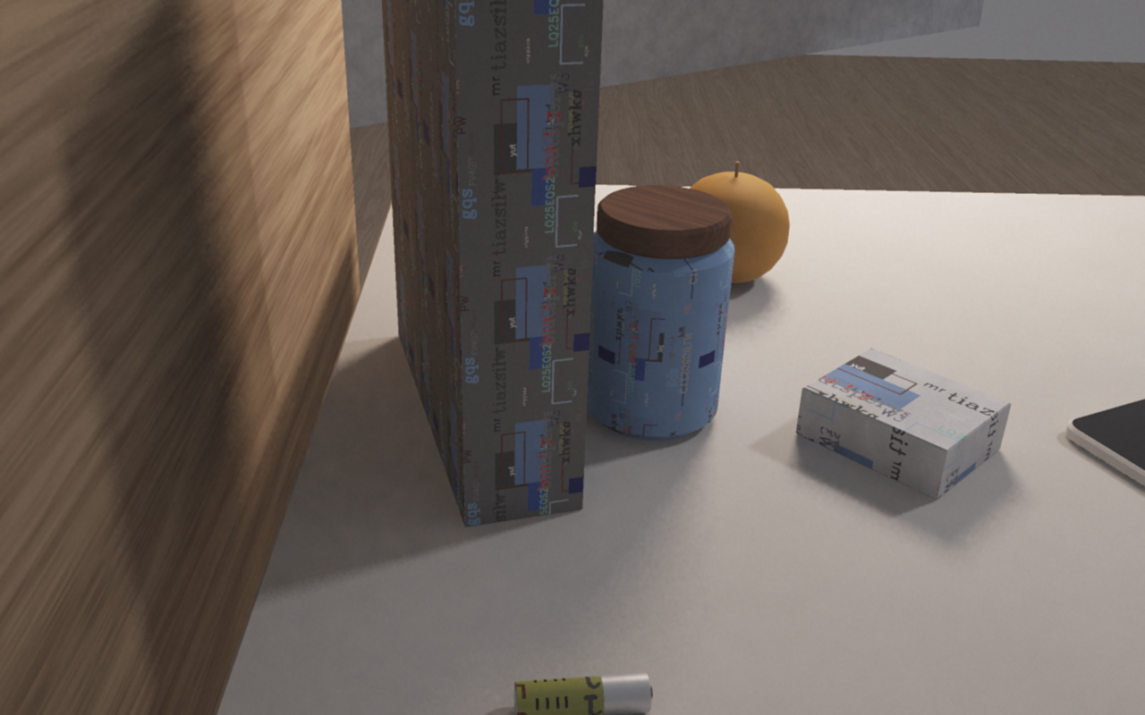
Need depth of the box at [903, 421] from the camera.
about 55.8 cm
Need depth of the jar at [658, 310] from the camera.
about 54.8 cm
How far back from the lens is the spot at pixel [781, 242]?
about 74.1 cm
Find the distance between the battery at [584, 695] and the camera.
about 41.2 cm
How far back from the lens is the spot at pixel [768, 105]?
about 428.3 cm
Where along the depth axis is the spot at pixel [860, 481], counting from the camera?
about 56.2 cm
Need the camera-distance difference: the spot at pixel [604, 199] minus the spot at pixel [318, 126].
about -22.6 cm
